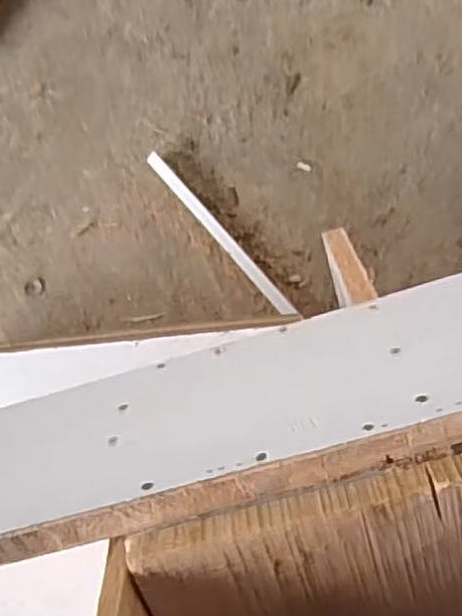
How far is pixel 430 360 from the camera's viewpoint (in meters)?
0.304

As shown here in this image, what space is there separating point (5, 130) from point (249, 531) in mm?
649

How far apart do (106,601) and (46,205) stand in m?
0.583

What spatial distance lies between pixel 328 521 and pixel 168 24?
2.131 ft

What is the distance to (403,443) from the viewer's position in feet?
0.882

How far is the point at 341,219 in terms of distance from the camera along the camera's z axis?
0.728m

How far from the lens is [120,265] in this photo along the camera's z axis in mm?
764

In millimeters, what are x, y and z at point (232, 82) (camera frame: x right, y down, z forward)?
(3, -217, 773)

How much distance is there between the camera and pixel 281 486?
0.904 ft

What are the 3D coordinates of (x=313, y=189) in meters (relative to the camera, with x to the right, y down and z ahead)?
(0.081, -0.111, 0.740)

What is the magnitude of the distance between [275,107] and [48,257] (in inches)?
10.76

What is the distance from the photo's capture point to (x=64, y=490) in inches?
11.76

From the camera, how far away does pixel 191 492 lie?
0.277 meters

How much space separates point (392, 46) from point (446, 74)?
2.29 inches

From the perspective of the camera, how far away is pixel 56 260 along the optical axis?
30.45 inches

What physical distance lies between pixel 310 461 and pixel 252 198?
50.3cm

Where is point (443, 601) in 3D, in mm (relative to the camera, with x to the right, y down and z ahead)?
(85, 117, 278)

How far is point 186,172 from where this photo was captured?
76.4cm
